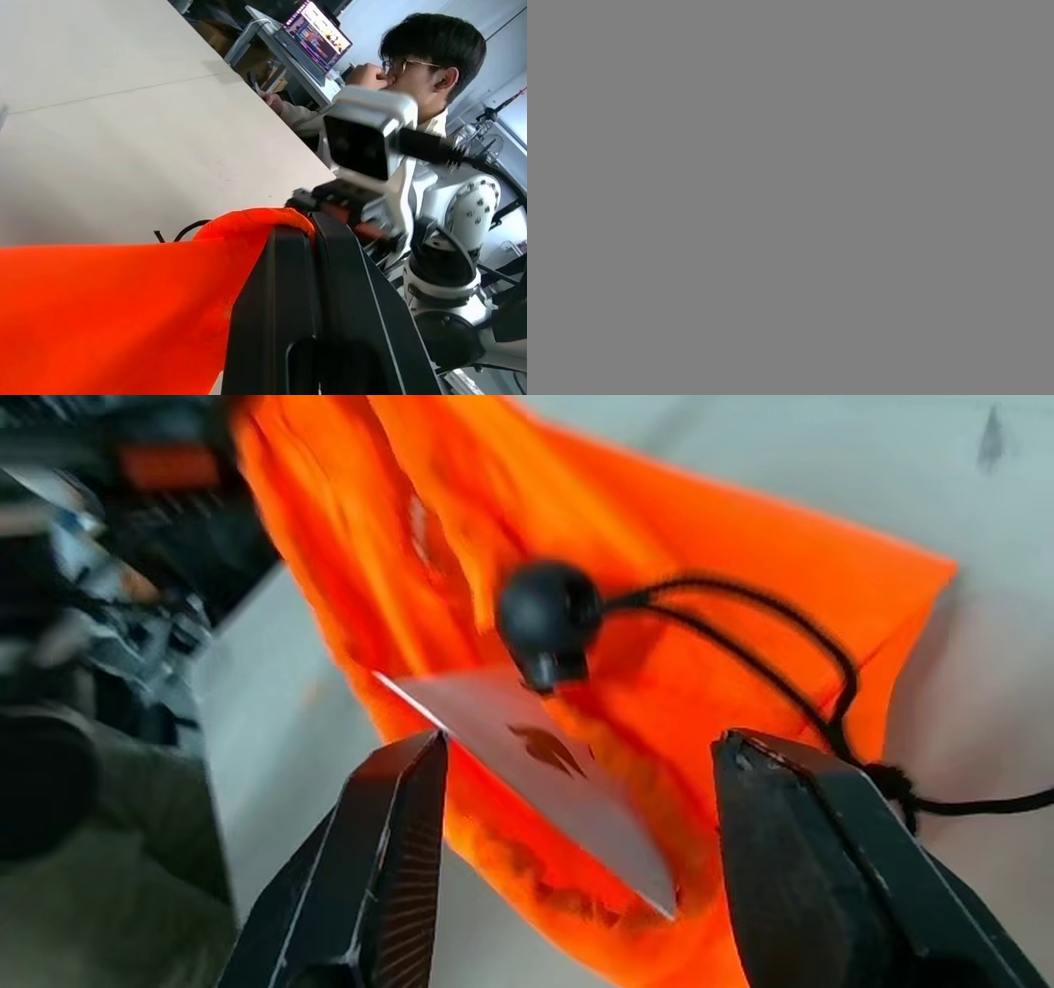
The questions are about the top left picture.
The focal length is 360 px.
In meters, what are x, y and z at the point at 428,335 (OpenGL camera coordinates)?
(0.146, -0.122, -0.313)

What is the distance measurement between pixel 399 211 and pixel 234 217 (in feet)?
0.428

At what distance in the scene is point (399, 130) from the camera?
0.177 metres

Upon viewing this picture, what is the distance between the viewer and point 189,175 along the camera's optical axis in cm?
40.1

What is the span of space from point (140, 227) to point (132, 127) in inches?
5.11

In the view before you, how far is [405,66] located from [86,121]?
2.486ft

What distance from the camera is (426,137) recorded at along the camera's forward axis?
17.3 centimetres

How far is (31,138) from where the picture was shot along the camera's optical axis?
283mm

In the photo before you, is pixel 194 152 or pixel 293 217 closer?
pixel 293 217

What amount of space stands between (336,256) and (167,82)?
482 millimetres

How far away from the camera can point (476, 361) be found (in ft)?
1.020

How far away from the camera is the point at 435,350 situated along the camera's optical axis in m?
0.311

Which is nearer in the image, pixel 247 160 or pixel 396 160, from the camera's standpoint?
pixel 396 160

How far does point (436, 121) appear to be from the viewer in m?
0.892

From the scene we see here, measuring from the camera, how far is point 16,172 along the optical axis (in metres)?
0.257

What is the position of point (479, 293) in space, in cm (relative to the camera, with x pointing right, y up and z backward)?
(19.6, -8.8, -32.1)

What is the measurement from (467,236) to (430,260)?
0.038m

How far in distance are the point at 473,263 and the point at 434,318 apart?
0.061 m

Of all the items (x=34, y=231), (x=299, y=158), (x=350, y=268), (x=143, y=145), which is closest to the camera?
(x=350, y=268)

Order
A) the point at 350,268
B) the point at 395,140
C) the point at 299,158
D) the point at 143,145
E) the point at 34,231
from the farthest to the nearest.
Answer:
1. the point at 299,158
2. the point at 143,145
3. the point at 34,231
4. the point at 395,140
5. the point at 350,268

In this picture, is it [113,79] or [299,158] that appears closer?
[113,79]

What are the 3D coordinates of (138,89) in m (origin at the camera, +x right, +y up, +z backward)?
(-0.150, 0.131, -0.438)

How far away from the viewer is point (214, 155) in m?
0.465
